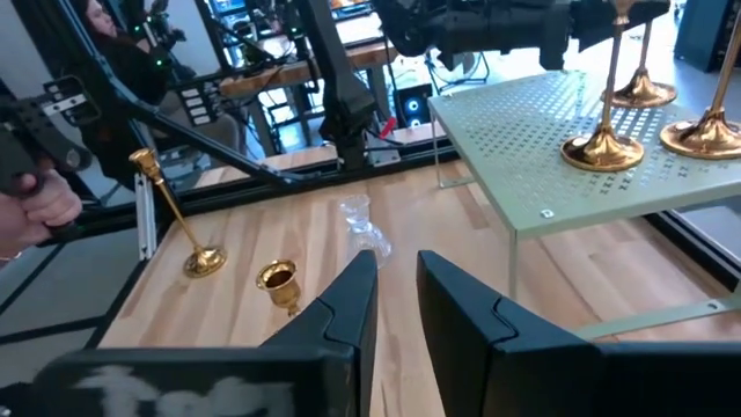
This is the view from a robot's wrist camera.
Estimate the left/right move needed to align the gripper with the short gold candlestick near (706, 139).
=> It's 275 mm right.
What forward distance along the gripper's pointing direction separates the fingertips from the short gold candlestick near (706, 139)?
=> 219 mm more.
